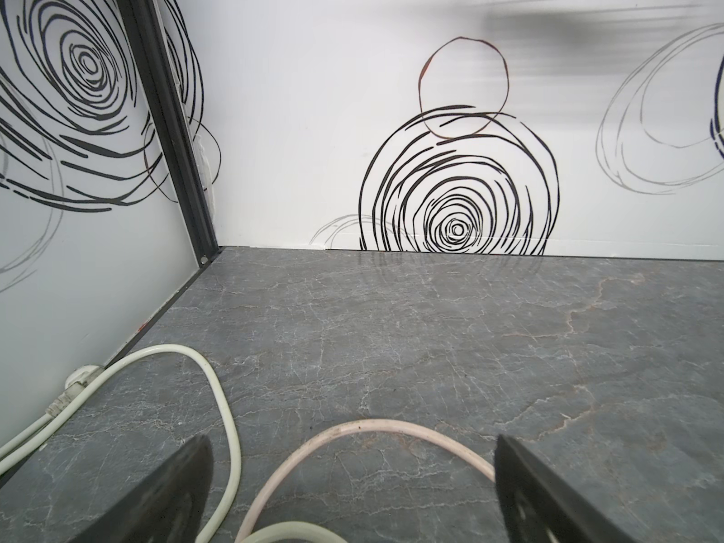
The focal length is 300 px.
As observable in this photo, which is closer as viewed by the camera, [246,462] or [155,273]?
[246,462]

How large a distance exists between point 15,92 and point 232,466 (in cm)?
36.0

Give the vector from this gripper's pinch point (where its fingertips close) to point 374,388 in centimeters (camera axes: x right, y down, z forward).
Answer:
(1.5, 4.6, 17.8)

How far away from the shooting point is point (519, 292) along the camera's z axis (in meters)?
0.39

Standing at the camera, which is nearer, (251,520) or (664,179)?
(251,520)

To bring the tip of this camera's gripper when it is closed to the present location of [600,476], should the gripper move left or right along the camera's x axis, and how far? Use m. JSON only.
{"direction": "right", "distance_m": 0.168}

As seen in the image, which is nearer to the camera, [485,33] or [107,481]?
[107,481]

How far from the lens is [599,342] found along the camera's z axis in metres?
0.32

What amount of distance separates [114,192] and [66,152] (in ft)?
0.20

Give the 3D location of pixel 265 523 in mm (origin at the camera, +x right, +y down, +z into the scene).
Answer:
(-61, 148, 187)

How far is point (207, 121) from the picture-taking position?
1.554 feet

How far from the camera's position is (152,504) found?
6.5cm

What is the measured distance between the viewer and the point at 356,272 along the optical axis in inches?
17.12

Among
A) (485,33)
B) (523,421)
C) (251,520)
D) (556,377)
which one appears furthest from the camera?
(485,33)

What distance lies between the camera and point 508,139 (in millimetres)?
454

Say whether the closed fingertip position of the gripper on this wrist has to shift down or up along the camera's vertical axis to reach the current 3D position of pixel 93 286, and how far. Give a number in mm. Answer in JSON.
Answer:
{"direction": "up", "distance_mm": 36}

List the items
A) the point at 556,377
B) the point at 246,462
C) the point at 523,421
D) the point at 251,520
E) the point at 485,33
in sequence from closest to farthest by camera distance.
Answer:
the point at 251,520 < the point at 246,462 < the point at 523,421 < the point at 556,377 < the point at 485,33

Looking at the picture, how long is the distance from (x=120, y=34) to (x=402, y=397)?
51.4 cm

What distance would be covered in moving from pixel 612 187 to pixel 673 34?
174 mm

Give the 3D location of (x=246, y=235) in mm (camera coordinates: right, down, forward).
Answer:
(-209, -60, 543)

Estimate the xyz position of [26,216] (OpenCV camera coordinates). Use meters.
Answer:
(-0.311, -0.048, 0.273)

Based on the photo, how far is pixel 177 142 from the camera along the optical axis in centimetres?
44.6

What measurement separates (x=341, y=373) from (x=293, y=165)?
1.110ft

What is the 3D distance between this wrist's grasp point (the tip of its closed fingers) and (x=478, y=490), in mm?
162

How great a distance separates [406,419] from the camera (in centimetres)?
24.6

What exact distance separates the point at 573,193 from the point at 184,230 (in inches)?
24.13

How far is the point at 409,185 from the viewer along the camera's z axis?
0.49m
